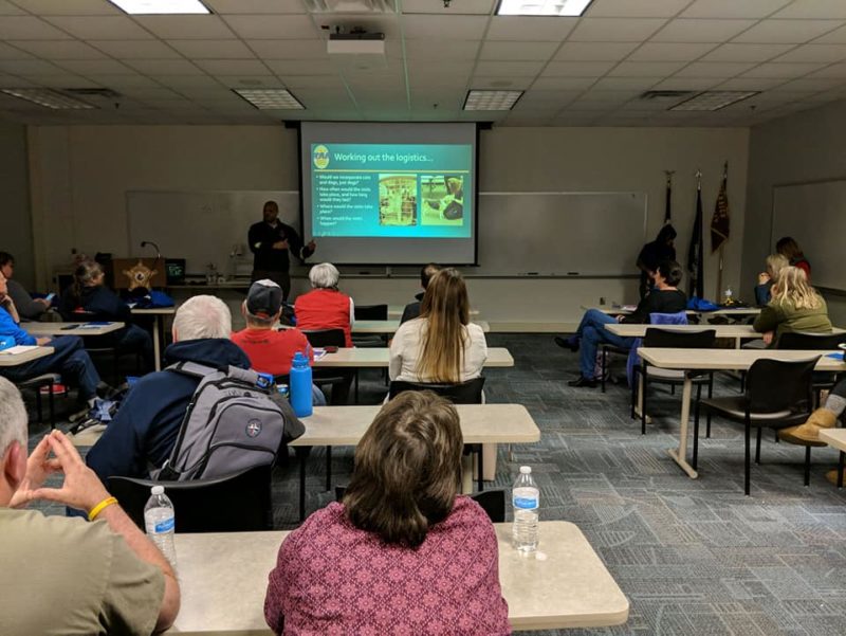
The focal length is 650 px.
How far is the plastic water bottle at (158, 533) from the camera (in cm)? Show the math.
Endpoints: (153, 485), (176, 573)
Physical size ≈ 23.0 cm
Apparent size = √((176 - 153)² + (573 - 485)²) = 91 px
Depth = focal length · physical size / apparent size = 650 · 23.0 / 91 = 164.3 cm
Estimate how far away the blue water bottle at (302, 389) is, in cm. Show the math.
Endpoints: (301, 352), (301, 418)
Physical size ≈ 28.6 cm
Apparent size = 418 - 352 = 66 px
Depth = focal length · physical size / apparent size = 650 · 28.6 / 66 = 281.7 cm
